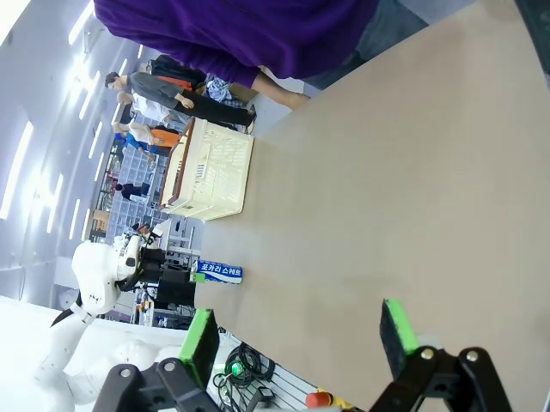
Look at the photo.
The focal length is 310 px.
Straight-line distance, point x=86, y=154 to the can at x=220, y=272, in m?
5.522
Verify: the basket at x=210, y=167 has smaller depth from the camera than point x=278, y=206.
Nope.
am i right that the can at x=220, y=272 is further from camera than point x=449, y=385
Yep.
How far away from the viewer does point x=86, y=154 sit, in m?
4.977
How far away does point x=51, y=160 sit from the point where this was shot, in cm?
369.2
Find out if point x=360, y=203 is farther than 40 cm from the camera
Yep.
